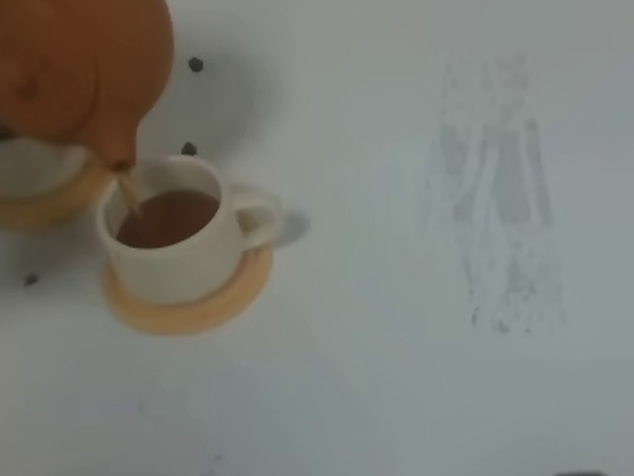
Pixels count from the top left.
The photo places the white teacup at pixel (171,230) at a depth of 45.3 cm.
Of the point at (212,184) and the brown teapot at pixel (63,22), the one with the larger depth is the point at (212,184).
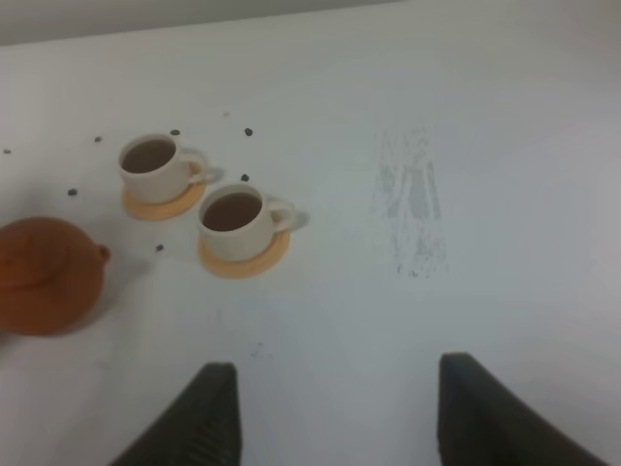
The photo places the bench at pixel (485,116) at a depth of 53.1 cm.
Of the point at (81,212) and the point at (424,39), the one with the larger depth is the point at (424,39).
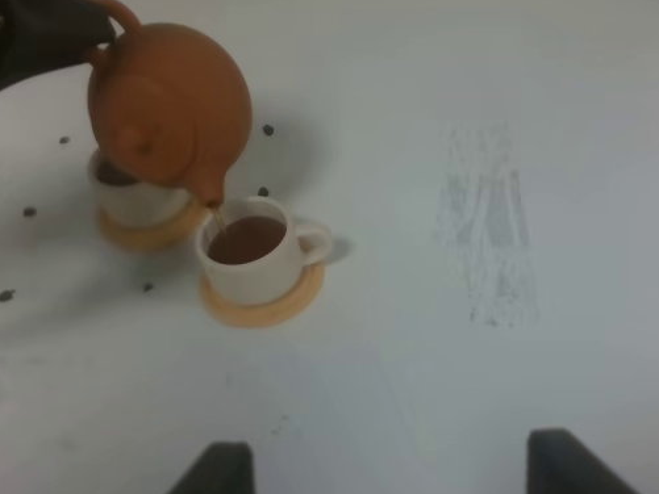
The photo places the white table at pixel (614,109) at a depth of 52.6 cm.
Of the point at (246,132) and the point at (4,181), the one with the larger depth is the point at (4,181).
